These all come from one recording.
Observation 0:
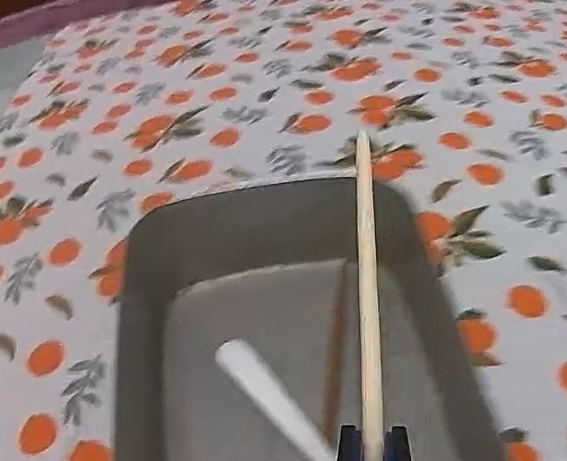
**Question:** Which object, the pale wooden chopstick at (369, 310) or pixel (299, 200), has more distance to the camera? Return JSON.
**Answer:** {"answer": "pixel (299, 200)"}

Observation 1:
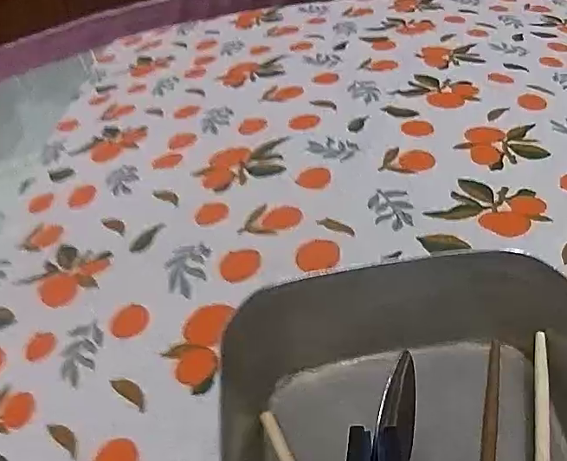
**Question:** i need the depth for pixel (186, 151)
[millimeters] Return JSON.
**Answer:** {"answer_mm": 363}

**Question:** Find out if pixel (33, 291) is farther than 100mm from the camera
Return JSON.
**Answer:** {"answer": true}

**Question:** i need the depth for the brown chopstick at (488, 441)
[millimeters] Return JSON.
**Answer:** {"answer_mm": 177}

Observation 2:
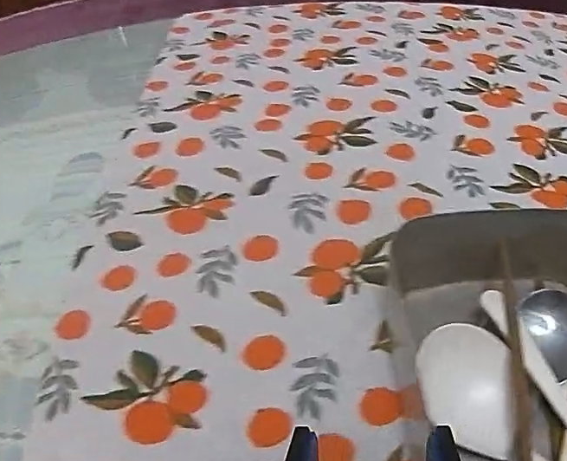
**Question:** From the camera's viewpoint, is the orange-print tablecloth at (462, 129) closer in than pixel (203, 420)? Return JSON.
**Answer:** {"answer": false}

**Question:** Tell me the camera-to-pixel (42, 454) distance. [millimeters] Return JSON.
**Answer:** {"answer_mm": 234}

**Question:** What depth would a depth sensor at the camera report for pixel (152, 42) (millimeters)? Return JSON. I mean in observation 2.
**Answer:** {"answer_mm": 577}

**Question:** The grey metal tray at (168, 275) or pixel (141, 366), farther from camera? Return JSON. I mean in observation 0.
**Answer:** {"answer": "grey metal tray at (168, 275)"}

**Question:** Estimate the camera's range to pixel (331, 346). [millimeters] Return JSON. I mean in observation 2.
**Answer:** {"answer_mm": 267}

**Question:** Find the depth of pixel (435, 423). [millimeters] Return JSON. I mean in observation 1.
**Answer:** {"answer_mm": 186}

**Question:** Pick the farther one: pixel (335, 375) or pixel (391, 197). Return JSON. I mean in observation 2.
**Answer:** {"answer": "pixel (391, 197)"}

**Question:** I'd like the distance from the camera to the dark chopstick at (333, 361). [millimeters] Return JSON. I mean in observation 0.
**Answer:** {"answer_mm": 226}

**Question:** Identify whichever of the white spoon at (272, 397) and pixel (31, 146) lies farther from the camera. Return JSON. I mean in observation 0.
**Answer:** {"answer": "pixel (31, 146)"}

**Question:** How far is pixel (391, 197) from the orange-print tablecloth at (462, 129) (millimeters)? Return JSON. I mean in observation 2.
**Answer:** {"answer_mm": 106}

